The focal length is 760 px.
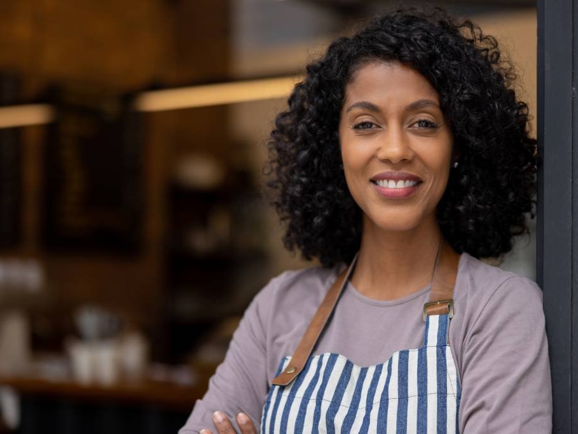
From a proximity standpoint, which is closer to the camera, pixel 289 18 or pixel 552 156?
pixel 552 156

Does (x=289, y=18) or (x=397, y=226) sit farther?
(x=289, y=18)

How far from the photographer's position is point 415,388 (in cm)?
125

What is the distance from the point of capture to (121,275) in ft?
17.9

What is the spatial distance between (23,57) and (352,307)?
428cm

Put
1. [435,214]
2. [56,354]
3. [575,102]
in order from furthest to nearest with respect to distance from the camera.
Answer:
[56,354] → [435,214] → [575,102]

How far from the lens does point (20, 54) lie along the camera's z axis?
508cm

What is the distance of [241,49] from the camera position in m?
5.67

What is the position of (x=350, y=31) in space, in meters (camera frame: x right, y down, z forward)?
(0.13, -0.39, 1.59)

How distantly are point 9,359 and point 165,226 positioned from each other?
1768 millimetres

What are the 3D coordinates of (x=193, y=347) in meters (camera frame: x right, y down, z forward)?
(-0.73, 0.99, 5.77)

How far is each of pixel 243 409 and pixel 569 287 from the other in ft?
2.18

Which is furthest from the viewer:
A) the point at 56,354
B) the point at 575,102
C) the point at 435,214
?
the point at 56,354

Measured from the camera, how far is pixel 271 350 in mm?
1507

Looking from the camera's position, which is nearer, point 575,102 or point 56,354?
point 575,102

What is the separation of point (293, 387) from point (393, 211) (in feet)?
1.21

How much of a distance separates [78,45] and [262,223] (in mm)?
1875

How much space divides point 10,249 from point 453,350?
4482 mm

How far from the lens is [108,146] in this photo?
541cm

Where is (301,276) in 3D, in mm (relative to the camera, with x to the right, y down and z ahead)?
(27, 126, 1607)

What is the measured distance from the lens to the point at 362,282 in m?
1.52

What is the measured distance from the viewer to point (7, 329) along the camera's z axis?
4.12 meters

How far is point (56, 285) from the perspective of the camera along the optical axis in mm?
5355
